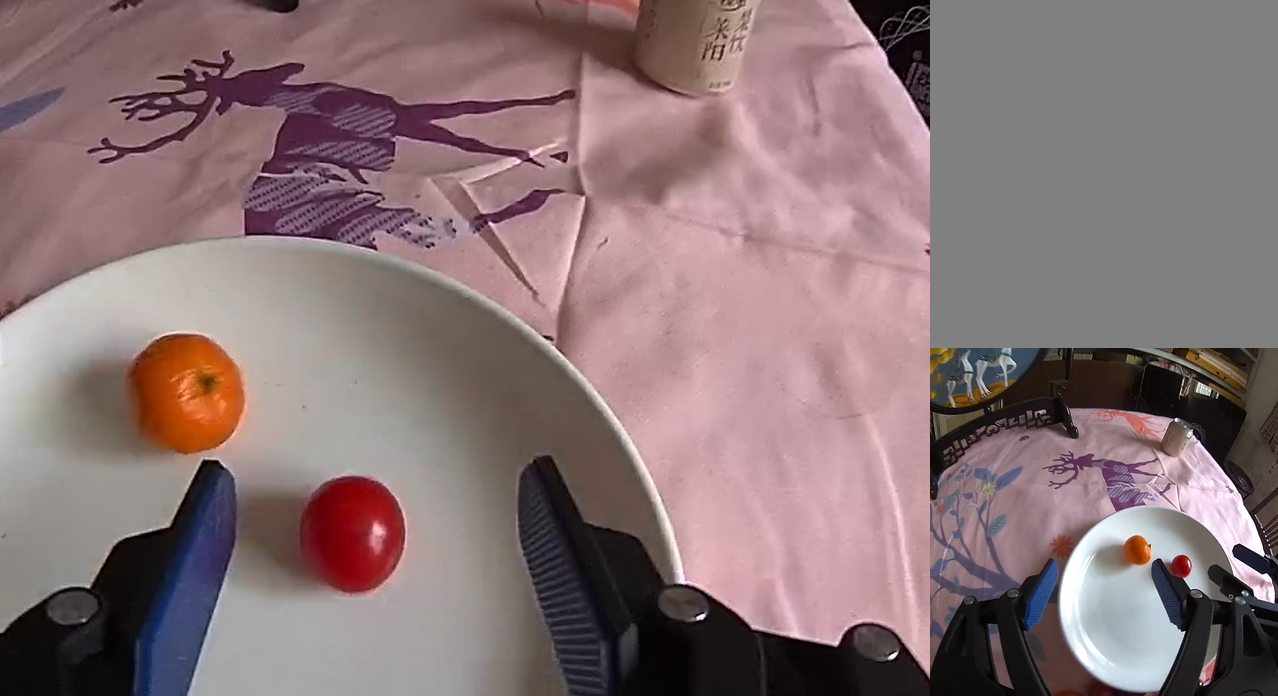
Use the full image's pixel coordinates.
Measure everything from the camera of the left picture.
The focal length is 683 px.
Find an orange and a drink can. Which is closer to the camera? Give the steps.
Orange: pixel (185, 392), depth ~ 20.5 cm
Drink can: pixel (703, 7), depth ~ 29.5 cm
Depths: 20.5 < 29.5
Closer to the camera: orange
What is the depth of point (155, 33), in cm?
40.1
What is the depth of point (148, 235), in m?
0.28
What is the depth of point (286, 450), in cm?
21.6
